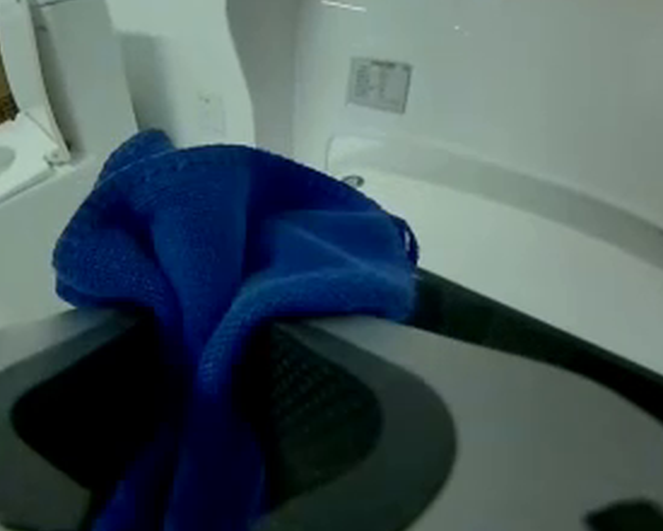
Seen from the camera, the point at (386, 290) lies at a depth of 119 mm.
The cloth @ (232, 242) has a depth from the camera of 106 mm.
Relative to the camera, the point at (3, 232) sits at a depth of 509 mm.
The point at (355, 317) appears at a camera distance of 111 mm.
